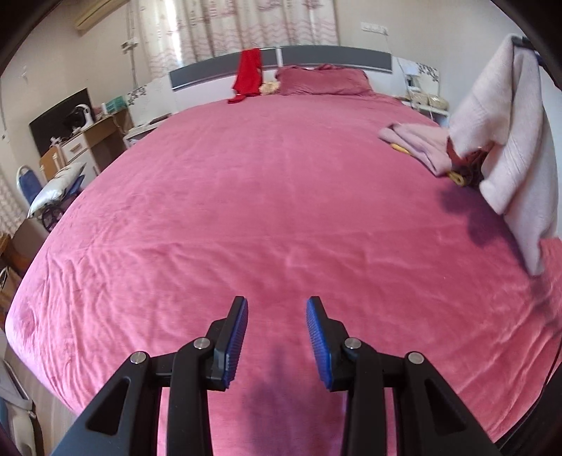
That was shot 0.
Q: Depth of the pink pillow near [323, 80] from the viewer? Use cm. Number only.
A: 117.1
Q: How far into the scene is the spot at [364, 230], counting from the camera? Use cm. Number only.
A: 28.6
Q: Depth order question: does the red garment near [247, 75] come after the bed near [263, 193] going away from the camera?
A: Yes.
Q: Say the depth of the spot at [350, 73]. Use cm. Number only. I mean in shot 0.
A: 116.0
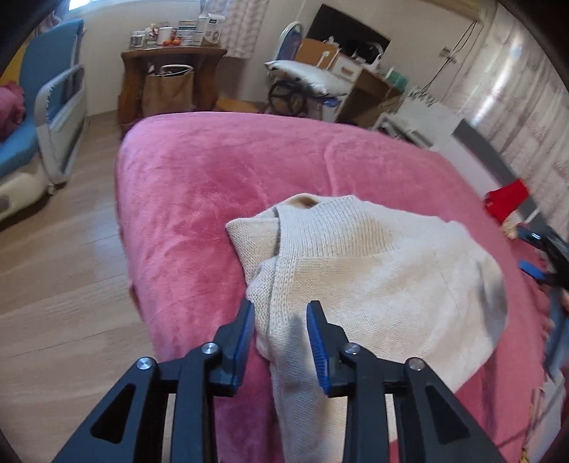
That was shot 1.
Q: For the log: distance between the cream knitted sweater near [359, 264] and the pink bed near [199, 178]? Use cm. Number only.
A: 19.5
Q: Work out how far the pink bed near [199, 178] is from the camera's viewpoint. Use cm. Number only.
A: 23.4
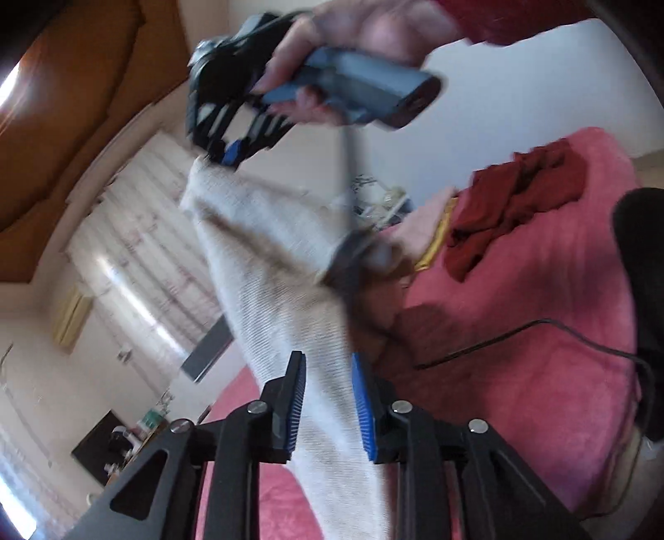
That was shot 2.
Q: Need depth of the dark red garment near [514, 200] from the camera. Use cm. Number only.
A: 38.2
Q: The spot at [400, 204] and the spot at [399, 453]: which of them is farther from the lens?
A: spot at [400, 204]
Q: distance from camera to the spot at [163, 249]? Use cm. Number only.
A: 206.5
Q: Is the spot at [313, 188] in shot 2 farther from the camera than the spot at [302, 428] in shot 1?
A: Yes.
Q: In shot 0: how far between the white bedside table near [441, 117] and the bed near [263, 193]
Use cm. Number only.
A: 186.4
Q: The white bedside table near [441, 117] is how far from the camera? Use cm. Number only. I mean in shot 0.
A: 118.7
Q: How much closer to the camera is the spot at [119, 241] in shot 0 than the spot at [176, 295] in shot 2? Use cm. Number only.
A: 178.7
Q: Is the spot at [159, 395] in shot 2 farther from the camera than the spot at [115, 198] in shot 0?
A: Yes.
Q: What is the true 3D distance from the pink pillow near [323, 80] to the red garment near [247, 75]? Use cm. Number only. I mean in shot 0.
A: 54.2
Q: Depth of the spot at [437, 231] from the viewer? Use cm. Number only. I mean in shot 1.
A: 26.5
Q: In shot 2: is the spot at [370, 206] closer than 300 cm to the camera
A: Yes.
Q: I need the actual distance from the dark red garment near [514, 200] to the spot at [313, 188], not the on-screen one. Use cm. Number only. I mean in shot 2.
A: 199.9
